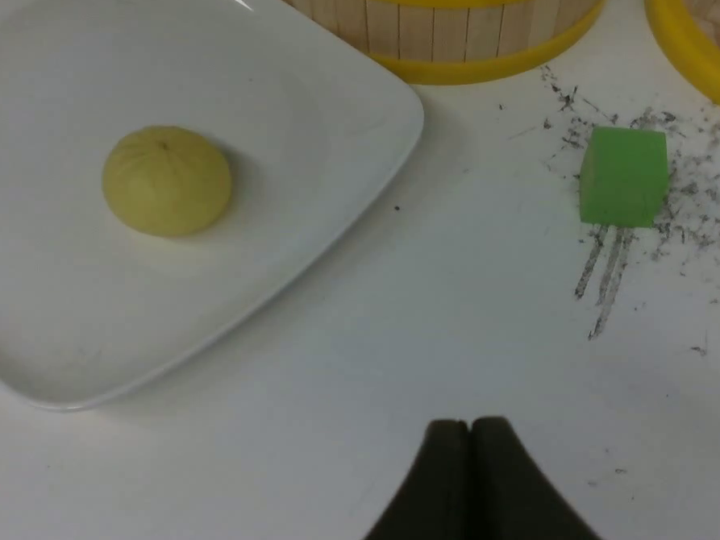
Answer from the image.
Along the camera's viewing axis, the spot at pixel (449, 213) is 366mm out.
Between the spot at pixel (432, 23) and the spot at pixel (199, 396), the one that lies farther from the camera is the spot at pixel (432, 23).
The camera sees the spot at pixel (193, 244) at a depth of 359mm.
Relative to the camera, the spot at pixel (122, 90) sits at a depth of 415mm.
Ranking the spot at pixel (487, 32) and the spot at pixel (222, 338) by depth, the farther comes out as the spot at pixel (487, 32).
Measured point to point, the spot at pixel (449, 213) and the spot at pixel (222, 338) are 126mm apart.
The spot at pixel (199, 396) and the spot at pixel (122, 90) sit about 188mm from each other.
